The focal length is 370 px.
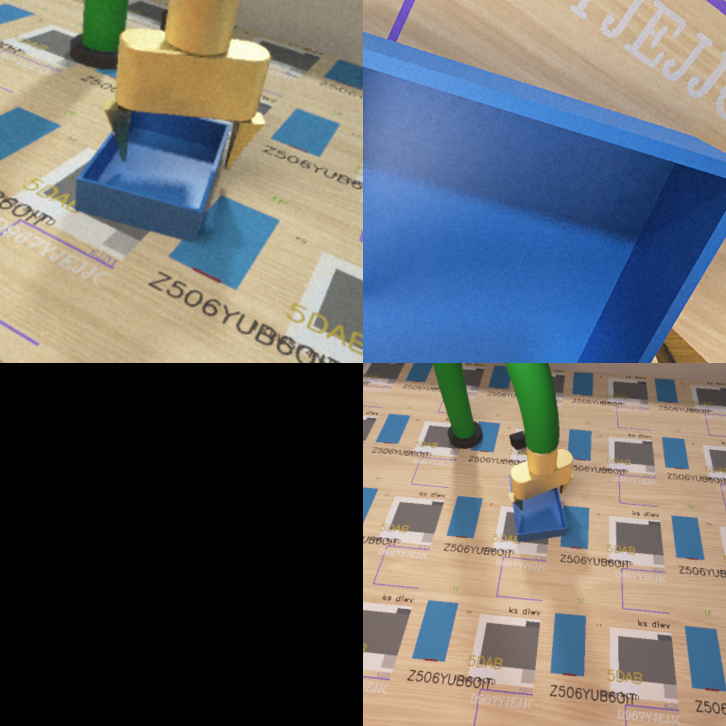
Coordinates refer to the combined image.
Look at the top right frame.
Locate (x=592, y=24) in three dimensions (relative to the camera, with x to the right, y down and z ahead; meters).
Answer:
(0.013, -0.042, 0.103)

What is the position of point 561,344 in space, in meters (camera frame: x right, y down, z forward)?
(0.006, 0.061, 0.138)

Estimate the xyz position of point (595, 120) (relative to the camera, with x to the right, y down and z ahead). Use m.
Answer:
(0.010, -0.013, 0.079)

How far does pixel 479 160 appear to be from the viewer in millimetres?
111

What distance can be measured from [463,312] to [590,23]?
0.338 ft

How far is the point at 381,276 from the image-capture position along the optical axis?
0.405 feet

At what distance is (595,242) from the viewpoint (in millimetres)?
123

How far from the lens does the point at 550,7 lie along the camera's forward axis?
3.98 inches

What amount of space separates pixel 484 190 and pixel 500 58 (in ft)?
0.128

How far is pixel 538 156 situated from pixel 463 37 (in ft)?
0.130

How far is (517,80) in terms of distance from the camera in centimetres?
10.5

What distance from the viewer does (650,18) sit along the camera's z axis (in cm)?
10.4

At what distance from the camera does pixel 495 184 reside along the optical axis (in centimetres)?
11.4

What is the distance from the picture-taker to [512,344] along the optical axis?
137 mm

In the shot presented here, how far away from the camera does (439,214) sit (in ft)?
0.382
